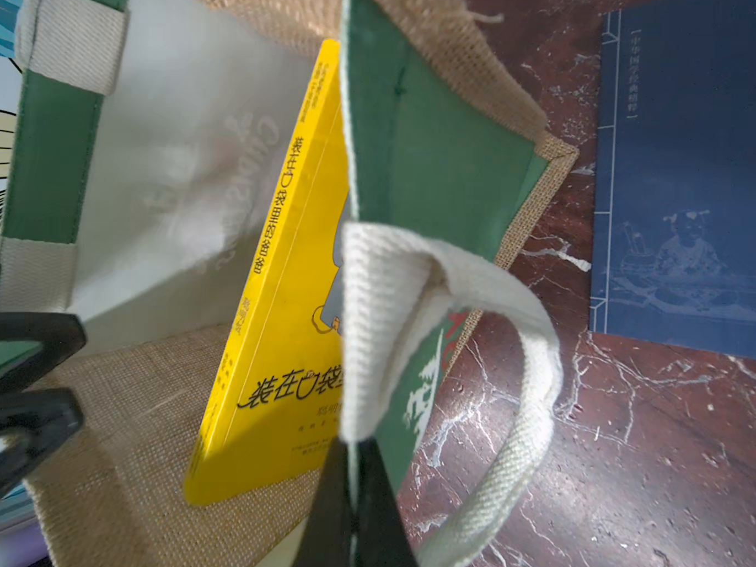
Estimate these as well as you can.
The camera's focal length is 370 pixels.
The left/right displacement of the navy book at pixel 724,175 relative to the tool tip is 19.6 centimeters to the right.
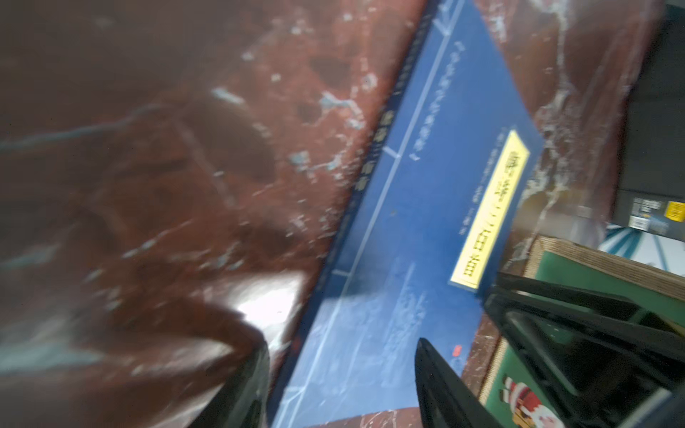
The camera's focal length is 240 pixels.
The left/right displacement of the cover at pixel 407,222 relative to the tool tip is 3.0 centimeters to the right.
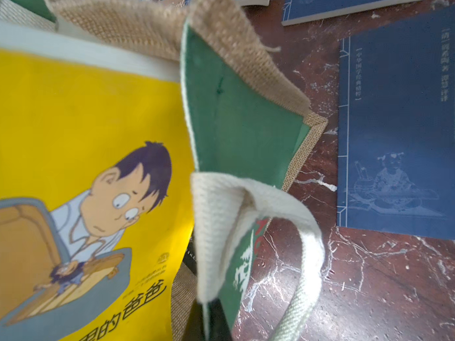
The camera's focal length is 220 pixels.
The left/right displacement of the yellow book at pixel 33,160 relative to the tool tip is 5.1 centimeters to the left.
